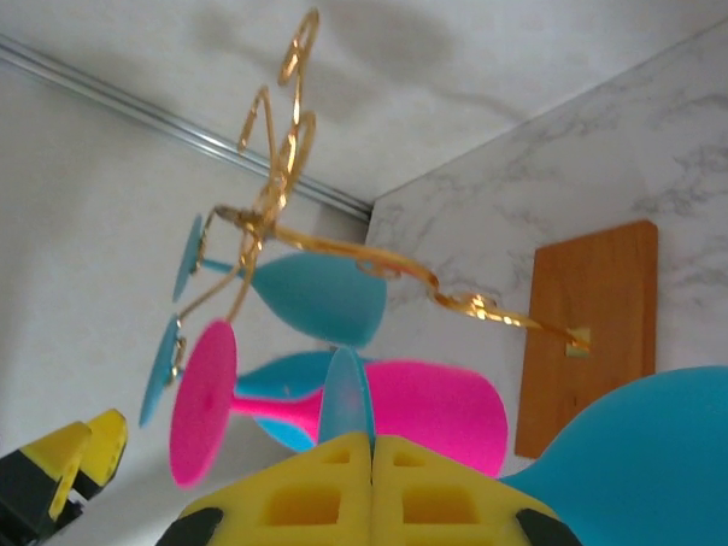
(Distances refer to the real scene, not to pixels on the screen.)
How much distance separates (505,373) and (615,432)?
38.8cm

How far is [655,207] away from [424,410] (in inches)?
12.34

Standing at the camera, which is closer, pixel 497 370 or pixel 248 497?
pixel 248 497

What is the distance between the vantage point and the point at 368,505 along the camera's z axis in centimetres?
6.5

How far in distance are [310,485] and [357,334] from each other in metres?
0.334

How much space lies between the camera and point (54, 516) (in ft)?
1.118

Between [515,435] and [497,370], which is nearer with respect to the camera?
[515,435]

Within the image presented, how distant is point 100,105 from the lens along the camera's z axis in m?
0.794

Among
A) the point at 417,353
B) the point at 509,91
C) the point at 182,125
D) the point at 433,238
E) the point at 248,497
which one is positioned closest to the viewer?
the point at 248,497

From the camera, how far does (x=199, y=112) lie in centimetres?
80.0

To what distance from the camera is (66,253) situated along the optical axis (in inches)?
29.47

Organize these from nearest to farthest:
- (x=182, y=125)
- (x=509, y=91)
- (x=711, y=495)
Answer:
(x=711, y=495)
(x=509, y=91)
(x=182, y=125)

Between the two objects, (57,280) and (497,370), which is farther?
(57,280)

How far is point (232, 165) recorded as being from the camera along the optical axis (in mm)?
905

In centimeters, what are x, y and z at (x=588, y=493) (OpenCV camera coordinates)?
(5.9, 5.8, 12.2)

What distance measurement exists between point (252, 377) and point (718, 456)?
274 millimetres

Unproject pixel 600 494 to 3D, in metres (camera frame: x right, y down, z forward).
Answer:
(0.062, 0.058, 0.121)

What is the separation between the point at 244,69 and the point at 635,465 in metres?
0.666

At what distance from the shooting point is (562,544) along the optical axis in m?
0.056

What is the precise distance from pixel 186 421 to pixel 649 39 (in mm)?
525

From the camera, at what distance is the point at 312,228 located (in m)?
0.973

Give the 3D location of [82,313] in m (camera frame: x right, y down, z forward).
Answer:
(-0.444, 0.065, 0.747)

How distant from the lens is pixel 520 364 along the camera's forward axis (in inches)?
19.47
